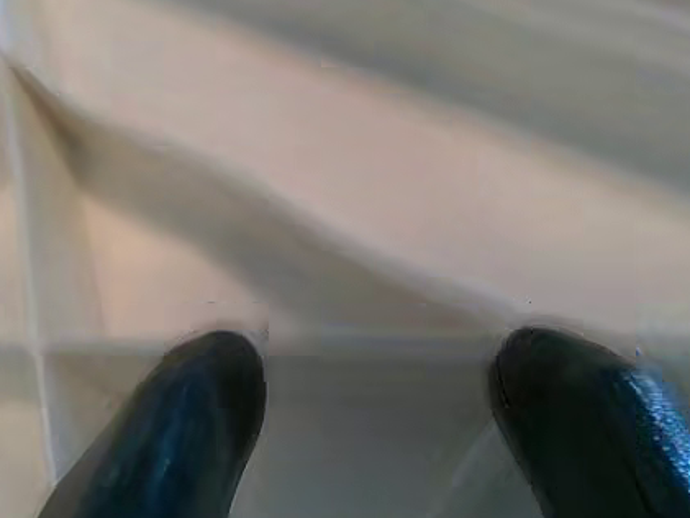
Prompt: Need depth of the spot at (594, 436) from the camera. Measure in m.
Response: That's 0.072 m.

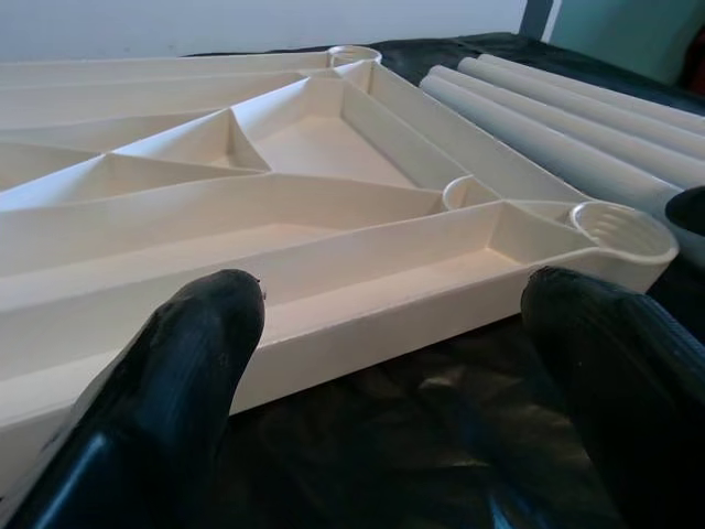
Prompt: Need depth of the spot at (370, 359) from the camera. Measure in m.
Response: That's 0.172 m.

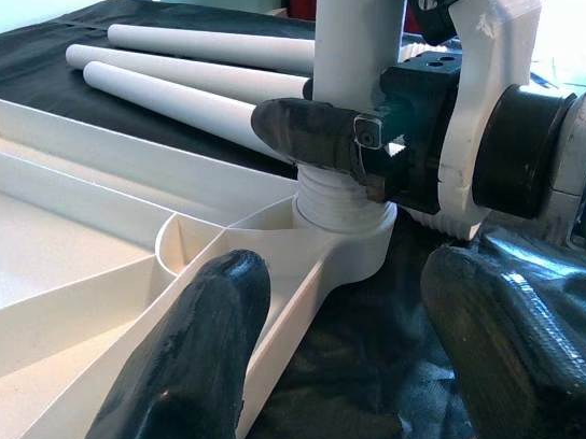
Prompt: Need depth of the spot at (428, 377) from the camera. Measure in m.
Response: That's 0.191 m.

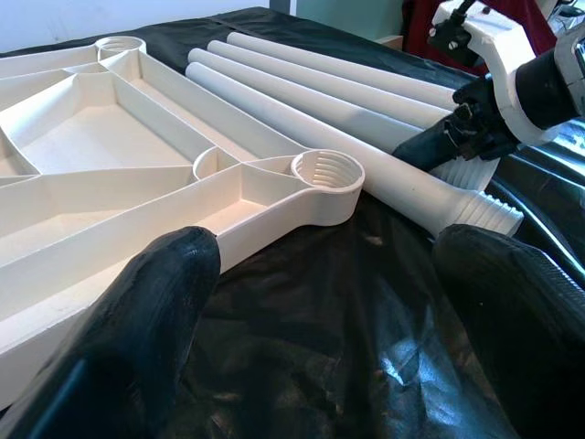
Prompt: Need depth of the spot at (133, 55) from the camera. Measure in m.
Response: That's 0.427 m.

